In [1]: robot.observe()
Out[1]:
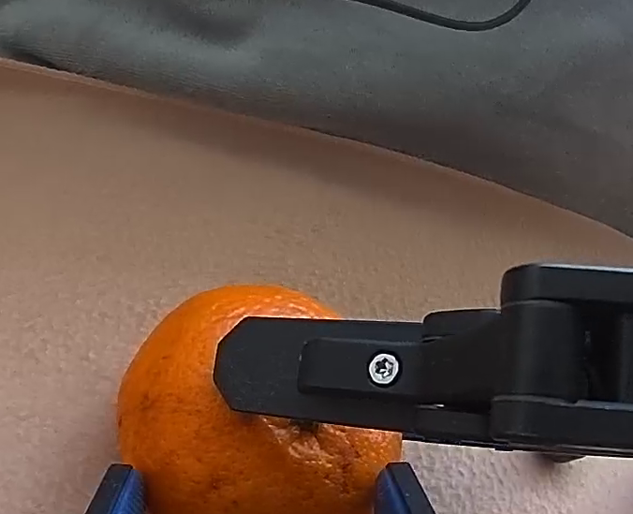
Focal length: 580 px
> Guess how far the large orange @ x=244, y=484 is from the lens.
About 10.9 cm.
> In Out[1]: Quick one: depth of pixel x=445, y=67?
About 24.9 cm.
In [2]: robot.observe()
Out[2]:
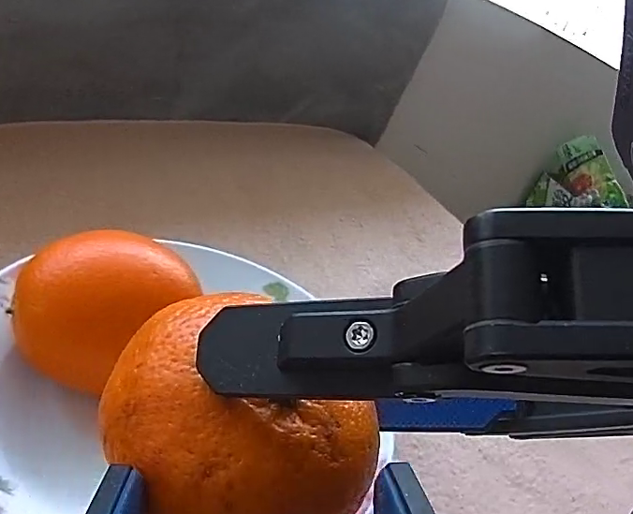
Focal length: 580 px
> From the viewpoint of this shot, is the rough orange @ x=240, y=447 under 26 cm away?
Yep.
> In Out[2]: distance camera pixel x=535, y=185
About 80.8 cm.
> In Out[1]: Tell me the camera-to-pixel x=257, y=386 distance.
About 10.6 cm.
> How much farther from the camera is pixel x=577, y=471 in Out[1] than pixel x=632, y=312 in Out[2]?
15.0 cm.
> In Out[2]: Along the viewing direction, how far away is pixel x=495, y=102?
About 63.6 cm.
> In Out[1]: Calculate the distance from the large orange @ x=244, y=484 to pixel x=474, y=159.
About 23.3 cm.
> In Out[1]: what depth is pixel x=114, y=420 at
About 14.9 cm.
